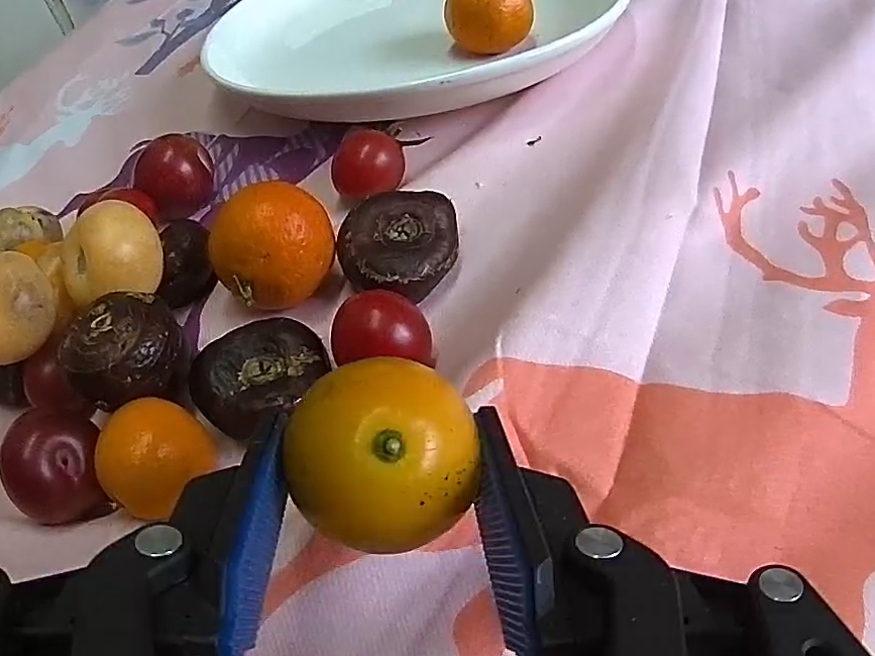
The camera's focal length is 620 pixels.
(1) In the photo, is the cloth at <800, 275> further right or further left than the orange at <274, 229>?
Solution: Right
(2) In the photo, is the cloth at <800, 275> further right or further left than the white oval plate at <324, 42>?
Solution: Right
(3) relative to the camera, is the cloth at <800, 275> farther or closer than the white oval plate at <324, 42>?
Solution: Closer
